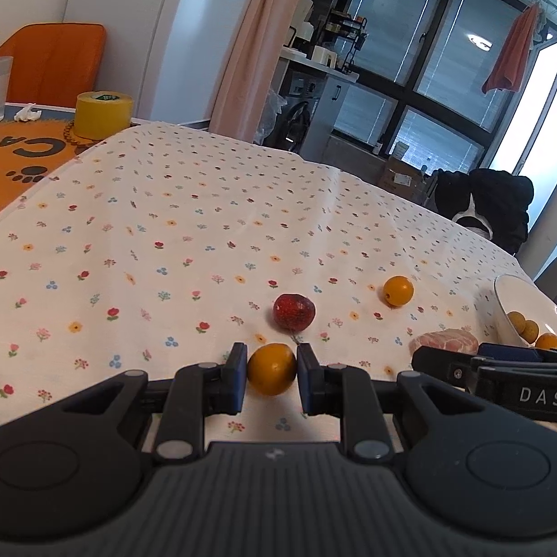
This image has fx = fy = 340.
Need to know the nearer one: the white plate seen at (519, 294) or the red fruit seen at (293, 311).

It's the red fruit.

